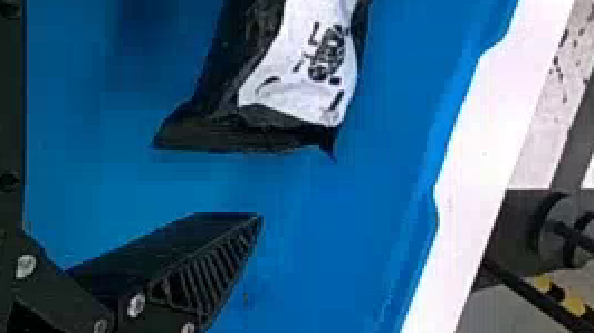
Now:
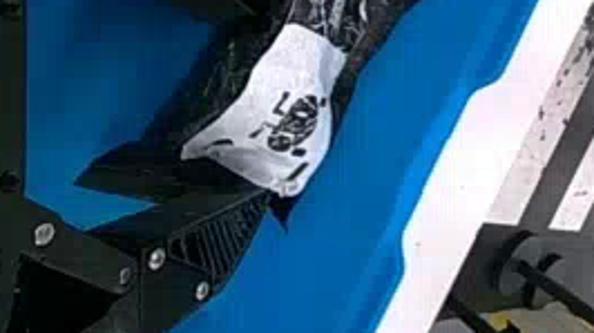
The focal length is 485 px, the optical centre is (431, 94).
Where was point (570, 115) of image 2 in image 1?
[590, 74]
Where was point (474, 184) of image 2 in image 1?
[497, 144]
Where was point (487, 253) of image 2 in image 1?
[522, 219]
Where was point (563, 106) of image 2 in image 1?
[582, 66]
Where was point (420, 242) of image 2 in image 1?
[452, 200]
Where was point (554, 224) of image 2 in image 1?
[586, 183]
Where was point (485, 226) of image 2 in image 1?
[512, 193]
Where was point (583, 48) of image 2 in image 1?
out of view
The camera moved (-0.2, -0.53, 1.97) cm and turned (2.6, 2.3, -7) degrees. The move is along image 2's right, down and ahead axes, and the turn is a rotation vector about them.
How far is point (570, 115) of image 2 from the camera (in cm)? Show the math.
In image 1: (590, 74)
Lens distortion: small
Corrected for the turn = (590, 74) rotated by (-2.6, -2.3, 7) degrees = (569, 114)
Disparity in x = 569 - 570 = -1 px, too small to triangulate
Depth: about 210.1 cm
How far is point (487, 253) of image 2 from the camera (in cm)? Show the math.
In image 1: (522, 219)
Lens distortion: small
Corrected for the turn = (522, 219) rotated by (-2.6, -2.3, 7) degrees = (486, 251)
Disparity in y = 251 - 253 = -2 px, too small to triangulate
Depth: about 205.3 cm
